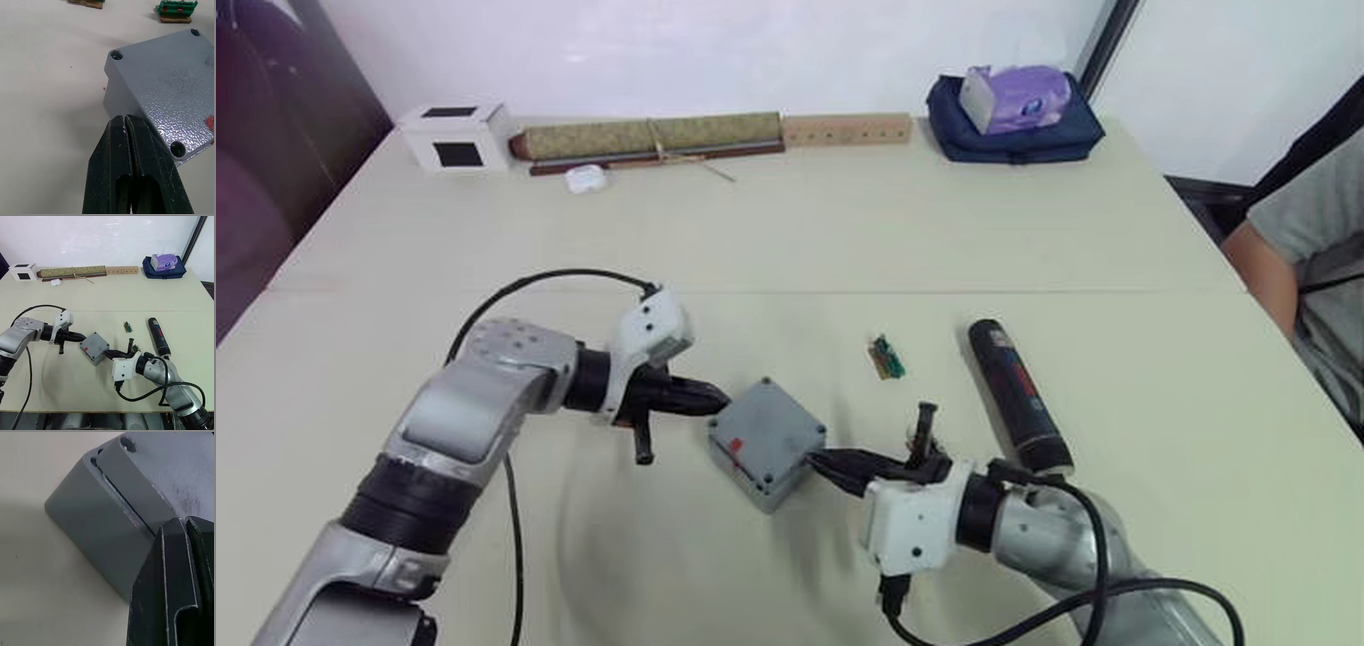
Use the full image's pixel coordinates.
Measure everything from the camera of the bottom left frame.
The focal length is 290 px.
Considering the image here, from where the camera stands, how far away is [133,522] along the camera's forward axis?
4.15 inches

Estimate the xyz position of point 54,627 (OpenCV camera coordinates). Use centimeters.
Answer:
(-1.8, 3.1, 10.9)

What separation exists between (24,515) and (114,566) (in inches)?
1.61

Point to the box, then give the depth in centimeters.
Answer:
[88, 507], 11.2 centimeters

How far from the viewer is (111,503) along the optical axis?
10.6 centimetres

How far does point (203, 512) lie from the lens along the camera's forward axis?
11.1cm

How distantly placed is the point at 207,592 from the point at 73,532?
0.072 m

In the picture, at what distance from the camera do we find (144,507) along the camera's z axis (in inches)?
4.09

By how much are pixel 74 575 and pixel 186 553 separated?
5.9cm

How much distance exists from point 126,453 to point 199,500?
3.6 centimetres

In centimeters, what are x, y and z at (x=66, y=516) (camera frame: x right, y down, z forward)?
(-1.6, -0.9, 12.1)

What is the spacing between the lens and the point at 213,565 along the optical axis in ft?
0.215

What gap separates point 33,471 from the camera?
0.422 ft

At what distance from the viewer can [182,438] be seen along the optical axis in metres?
0.124

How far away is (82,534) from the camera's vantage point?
121mm
